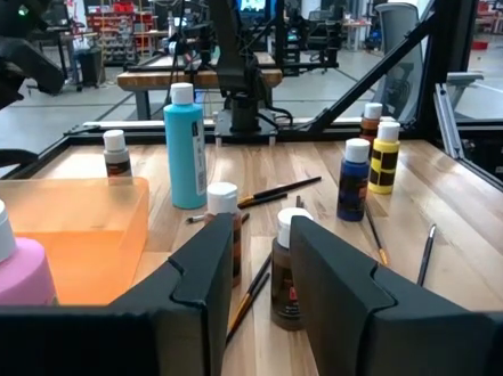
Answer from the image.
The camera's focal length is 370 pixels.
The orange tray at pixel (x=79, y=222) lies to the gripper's left.
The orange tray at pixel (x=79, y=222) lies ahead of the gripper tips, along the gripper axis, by 28 cm.
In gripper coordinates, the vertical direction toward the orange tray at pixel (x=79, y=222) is down.
